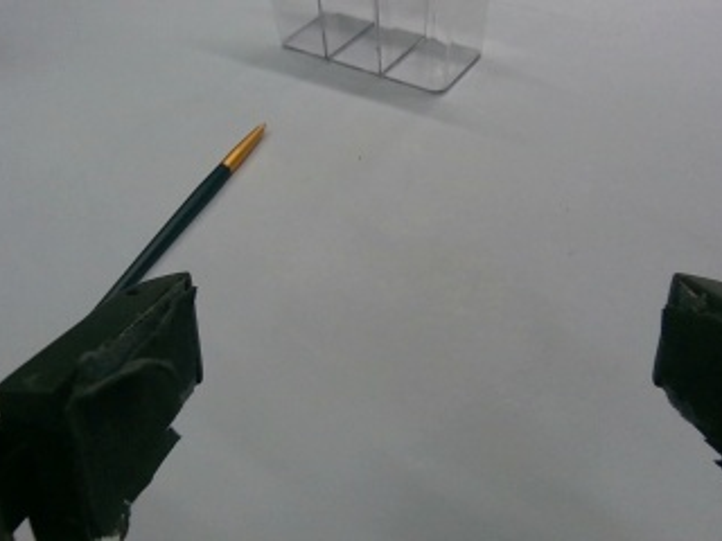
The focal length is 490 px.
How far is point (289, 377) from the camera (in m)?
0.18
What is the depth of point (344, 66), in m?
0.32
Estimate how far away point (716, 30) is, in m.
0.33
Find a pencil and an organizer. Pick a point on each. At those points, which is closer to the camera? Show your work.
Pencil: pixel (213, 183), depth ~ 24.6 cm
Organizer: pixel (409, 39), depth ~ 30.8 cm
Depths: 24.6 < 30.8
Answer: pencil
